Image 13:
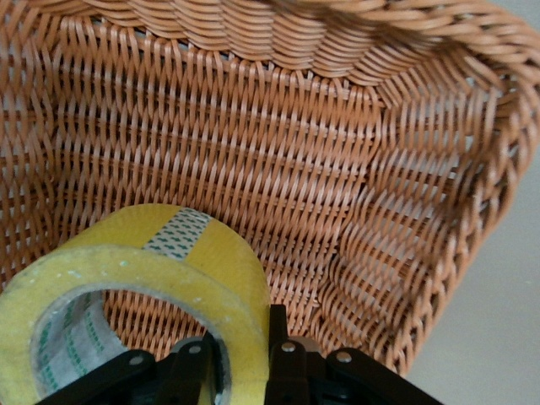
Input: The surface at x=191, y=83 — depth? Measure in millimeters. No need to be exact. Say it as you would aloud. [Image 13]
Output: one hundred sixty-six millimetres
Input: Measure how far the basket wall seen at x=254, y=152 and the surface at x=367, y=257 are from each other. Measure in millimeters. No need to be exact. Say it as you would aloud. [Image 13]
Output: eighty-five millimetres
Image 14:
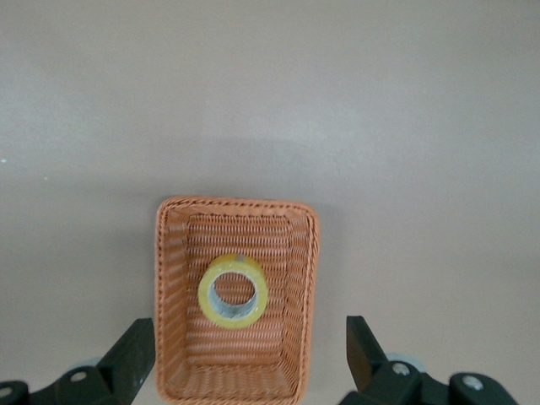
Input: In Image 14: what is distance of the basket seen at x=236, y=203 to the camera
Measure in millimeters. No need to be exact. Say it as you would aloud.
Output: four hundred ninety millimetres
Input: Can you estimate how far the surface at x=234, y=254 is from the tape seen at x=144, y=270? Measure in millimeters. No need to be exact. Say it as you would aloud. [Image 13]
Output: forty millimetres
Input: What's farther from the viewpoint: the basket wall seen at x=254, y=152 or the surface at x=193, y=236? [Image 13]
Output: the basket wall seen at x=254, y=152
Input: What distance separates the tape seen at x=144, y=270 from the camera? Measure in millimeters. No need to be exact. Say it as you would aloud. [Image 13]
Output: one hundred six millimetres
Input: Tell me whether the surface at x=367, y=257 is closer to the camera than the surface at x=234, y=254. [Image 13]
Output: no
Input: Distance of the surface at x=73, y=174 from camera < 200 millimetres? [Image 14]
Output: no
